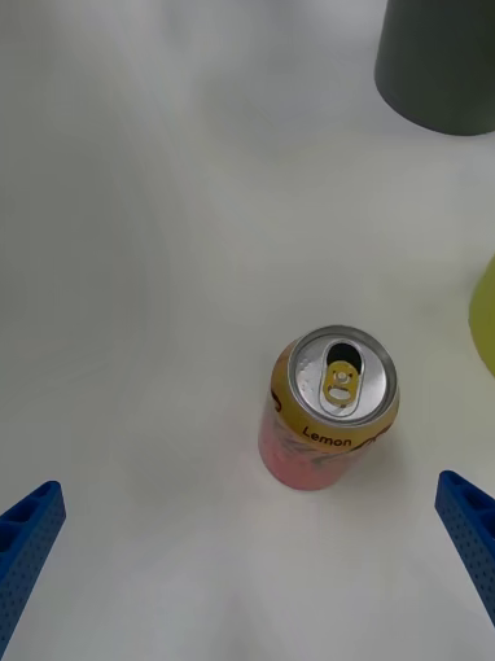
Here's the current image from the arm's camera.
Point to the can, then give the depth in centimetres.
(328, 408), 23.9 centimetres
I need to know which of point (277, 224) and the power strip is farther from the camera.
Not found
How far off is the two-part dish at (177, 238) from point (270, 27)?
Can't see any two-part dish
